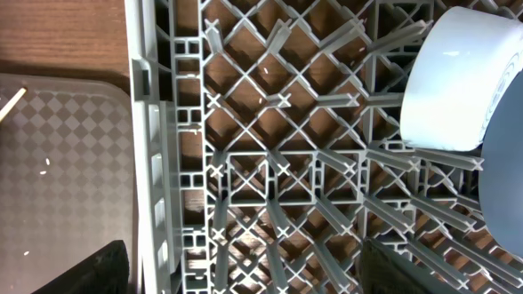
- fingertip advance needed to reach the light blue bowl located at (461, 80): 5.3 in
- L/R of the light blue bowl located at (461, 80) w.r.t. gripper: right
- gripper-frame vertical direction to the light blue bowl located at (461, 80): up
